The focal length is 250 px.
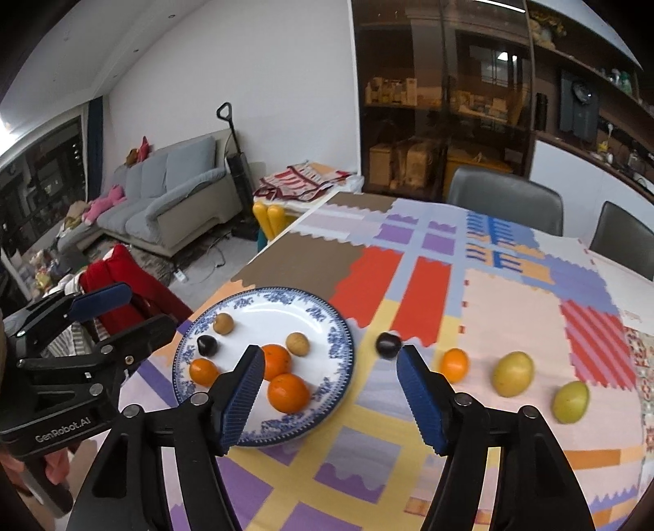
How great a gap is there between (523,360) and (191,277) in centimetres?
187.6

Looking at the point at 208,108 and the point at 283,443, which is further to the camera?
the point at 208,108

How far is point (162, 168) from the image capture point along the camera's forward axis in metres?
2.02

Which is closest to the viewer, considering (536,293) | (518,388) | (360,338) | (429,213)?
(518,388)

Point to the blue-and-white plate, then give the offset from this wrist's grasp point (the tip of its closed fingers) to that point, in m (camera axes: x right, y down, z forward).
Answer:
[327,323], offset (-0.005, 0.013, 0.171)

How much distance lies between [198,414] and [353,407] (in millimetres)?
193

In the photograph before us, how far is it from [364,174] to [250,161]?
1100 millimetres

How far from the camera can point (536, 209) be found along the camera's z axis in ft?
1.63

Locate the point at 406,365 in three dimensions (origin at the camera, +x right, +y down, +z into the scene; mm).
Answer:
(32, 36, 102)

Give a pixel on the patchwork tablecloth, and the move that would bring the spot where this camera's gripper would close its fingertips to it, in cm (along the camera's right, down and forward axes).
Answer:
(511, 319), offset (25.5, 1.7, 15.9)

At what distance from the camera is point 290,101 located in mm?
1390

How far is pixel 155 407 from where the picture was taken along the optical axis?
0.718 ft

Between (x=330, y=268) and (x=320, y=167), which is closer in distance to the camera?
(x=330, y=268)

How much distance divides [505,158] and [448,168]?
363 mm

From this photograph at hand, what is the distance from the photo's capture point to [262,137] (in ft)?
5.44

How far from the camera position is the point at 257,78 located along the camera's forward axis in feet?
4.38

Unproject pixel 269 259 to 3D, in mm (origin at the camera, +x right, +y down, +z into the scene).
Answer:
(-108, -39, 434)

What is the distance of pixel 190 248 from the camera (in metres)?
1.94

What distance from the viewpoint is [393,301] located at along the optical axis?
13.28 inches
